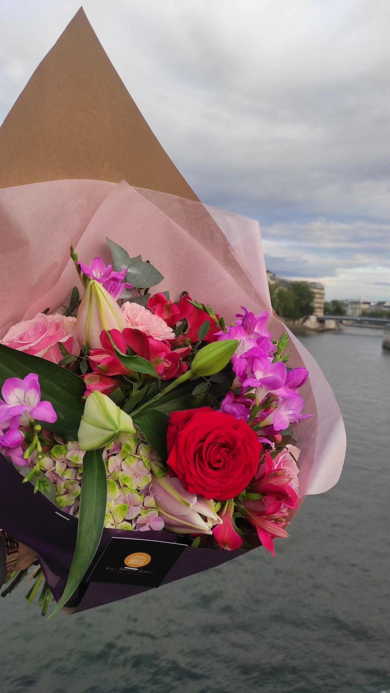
The distance separating the green lily bud near (x=97, y=315) and the black label card near (x=136, y=561) is roughly 20.6 cm.
The depth at the green leaf near (x=87, y=522) is 60.7 cm.
Looking through the camera, the green lily bud near (x=97, y=315) is about 66.4 cm away.
Looking through the camera, the red alstroemeria near (x=157, y=353) is about 64.4 cm away.
The range from the camera to the red rose near (x=212, y=452) is 62.2 cm.
